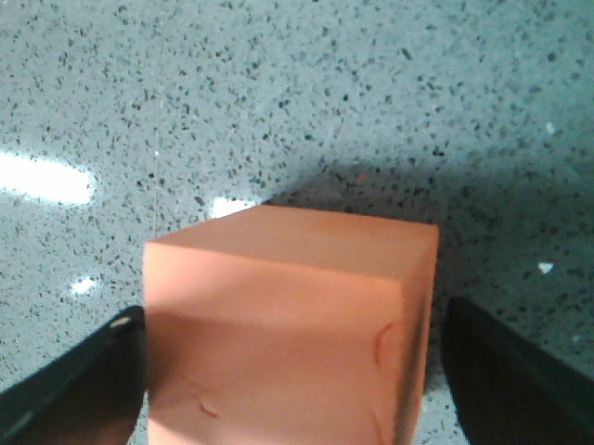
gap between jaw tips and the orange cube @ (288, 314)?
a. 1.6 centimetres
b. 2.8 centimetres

b. 2.8 centimetres

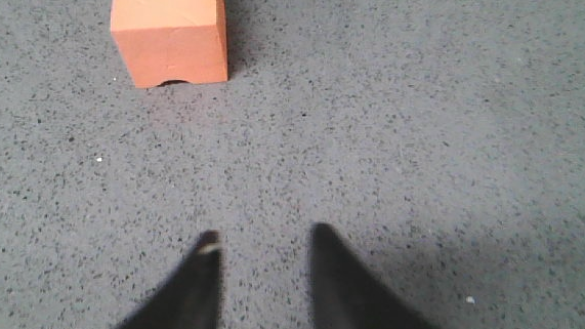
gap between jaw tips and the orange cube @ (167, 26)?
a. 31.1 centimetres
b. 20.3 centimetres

b. 20.3 centimetres

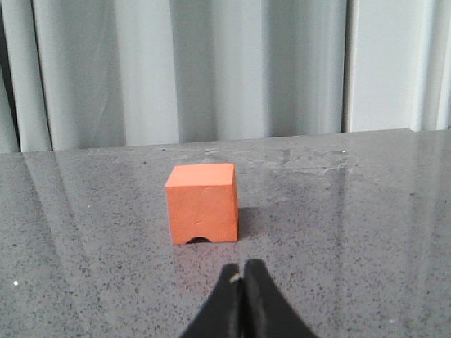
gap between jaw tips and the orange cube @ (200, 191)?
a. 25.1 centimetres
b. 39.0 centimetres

a. 25.1 centimetres

